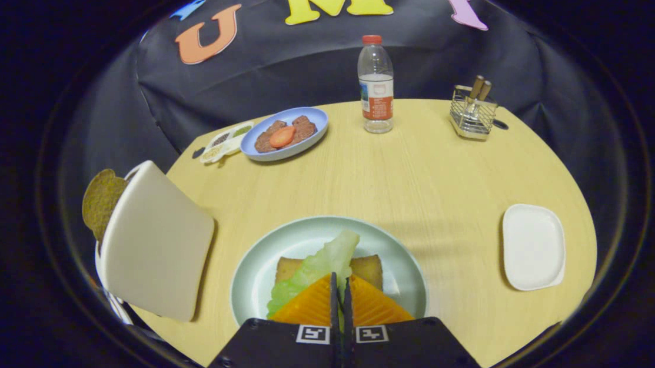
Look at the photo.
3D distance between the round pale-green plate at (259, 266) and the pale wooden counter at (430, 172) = 0.292 m.
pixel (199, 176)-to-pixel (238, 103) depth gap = 0.216 m.
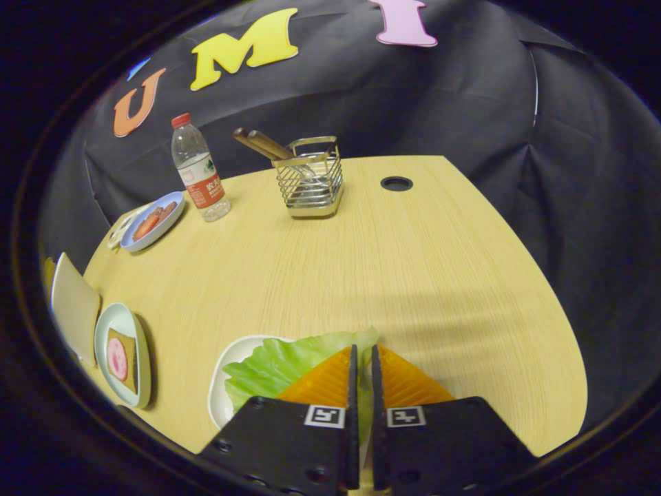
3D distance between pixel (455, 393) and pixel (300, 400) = 0.131 m.
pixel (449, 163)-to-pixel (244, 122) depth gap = 0.101 m.
